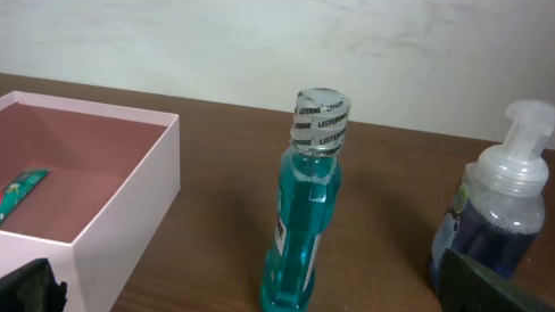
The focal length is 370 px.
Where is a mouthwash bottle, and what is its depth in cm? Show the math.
Pixel: (309, 178)
Opposite edges: (278, 205), (332, 213)
Apparent size = √((332 - 278)² + (213 - 205)²) = 55 px
True size ≈ 3.2 cm
Distance = focal length · true size / apparent size = 370 · 3.2 / 55 = 21.5 cm
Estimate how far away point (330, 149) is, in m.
0.21
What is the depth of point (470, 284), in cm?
7.7
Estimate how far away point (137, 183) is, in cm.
29.4
